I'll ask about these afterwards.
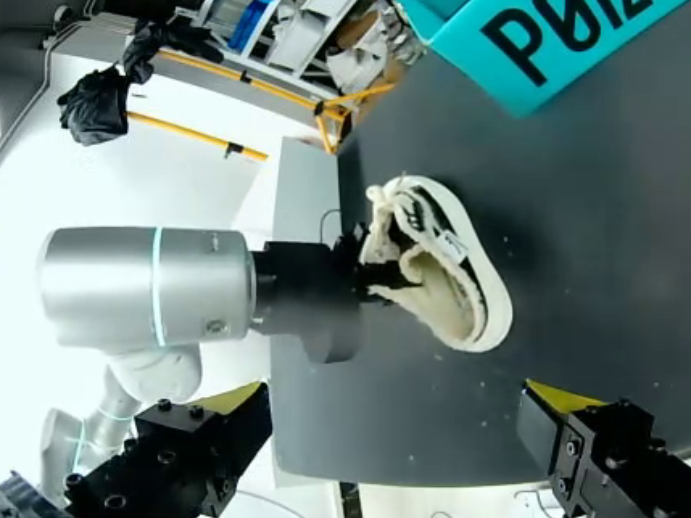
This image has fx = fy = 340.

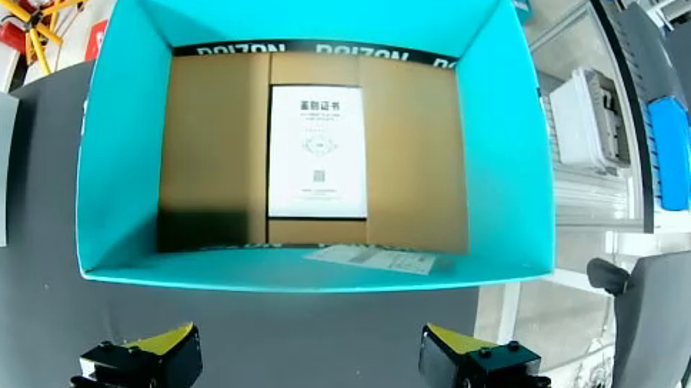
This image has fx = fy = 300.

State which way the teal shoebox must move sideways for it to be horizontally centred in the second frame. right
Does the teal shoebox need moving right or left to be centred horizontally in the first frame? left
